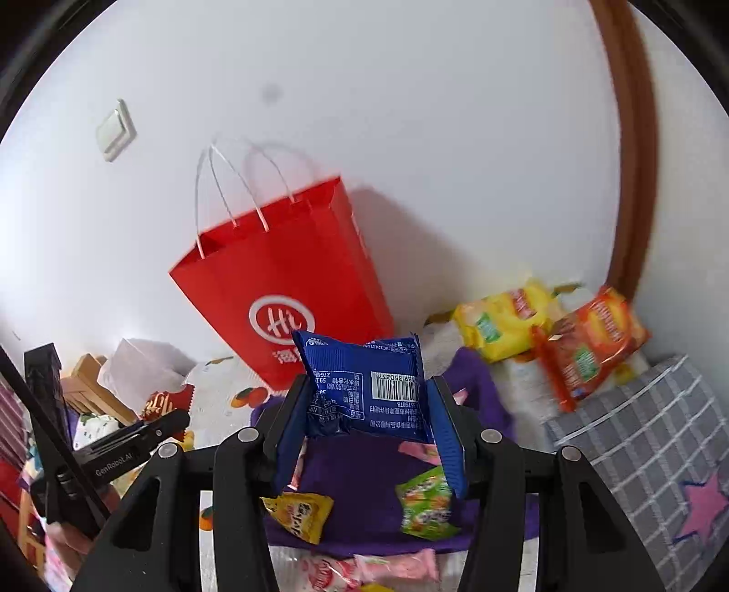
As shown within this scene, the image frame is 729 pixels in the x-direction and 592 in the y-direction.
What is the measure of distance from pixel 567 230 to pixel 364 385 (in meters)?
0.459

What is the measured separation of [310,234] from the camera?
261mm

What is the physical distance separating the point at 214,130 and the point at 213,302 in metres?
0.234

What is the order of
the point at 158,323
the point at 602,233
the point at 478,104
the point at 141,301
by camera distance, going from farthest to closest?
the point at 158,323 → the point at 141,301 → the point at 602,233 → the point at 478,104

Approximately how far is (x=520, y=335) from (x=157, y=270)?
627 mm

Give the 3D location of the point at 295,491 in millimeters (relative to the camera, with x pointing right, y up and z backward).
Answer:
(-96, -233, -298)

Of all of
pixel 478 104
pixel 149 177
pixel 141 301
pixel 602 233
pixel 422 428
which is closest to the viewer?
pixel 422 428

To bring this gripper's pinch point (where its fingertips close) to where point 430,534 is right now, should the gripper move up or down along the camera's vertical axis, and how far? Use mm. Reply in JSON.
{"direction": "down", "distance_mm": 176}

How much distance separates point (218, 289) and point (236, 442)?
0.276m

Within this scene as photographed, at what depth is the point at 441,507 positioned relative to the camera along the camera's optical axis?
0.705 ft

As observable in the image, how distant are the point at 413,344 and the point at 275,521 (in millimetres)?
316

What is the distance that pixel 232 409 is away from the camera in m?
0.444

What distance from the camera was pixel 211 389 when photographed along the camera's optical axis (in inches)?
19.63

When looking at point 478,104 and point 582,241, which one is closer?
point 478,104

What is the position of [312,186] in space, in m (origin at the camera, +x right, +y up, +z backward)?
(-0.073, 0.156, -0.326)

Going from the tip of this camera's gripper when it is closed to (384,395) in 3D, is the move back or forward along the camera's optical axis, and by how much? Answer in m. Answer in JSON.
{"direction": "back", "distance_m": 0.021}

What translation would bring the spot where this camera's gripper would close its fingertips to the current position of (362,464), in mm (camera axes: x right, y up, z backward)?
(-10, -155, -182)

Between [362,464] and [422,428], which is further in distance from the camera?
[362,464]

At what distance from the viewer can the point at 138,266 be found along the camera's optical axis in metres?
0.408

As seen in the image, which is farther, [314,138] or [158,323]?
[158,323]

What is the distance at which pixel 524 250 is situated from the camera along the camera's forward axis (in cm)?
40.7

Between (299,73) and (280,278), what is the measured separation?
0.844 ft

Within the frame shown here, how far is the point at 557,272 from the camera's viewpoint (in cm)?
43.0

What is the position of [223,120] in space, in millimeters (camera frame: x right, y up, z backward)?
(-193, 249, -270)

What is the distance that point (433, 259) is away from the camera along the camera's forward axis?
42.1 centimetres

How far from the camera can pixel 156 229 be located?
1.192ft

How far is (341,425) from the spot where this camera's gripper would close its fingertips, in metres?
0.030
